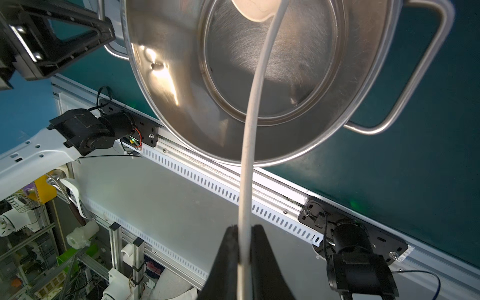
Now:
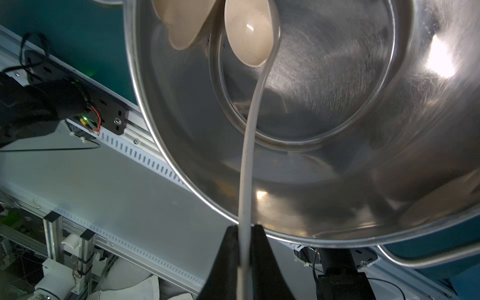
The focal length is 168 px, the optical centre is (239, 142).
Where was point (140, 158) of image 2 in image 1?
[169, 164]
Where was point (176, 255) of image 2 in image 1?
[206, 259]
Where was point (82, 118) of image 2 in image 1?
[131, 139]
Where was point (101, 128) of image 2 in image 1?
[142, 144]
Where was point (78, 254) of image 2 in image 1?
[132, 262]
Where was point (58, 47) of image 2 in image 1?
[116, 93]
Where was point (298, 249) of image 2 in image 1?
[316, 243]
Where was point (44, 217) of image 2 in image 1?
[109, 227]
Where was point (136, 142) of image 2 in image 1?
[164, 151]
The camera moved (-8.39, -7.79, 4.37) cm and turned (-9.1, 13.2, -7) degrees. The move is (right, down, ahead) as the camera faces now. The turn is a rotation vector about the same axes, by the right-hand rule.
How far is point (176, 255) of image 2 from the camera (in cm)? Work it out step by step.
Same point in image 1: (206, 259)
Lens distortion: small, but non-square pixels can throw off triangulation
Depth ≈ 52.9 cm
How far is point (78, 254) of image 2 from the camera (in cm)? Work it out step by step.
Same point in image 1: (132, 262)
Lens distortion: small, but non-square pixels can throw off triangulation
Depth ≈ 60.8 cm
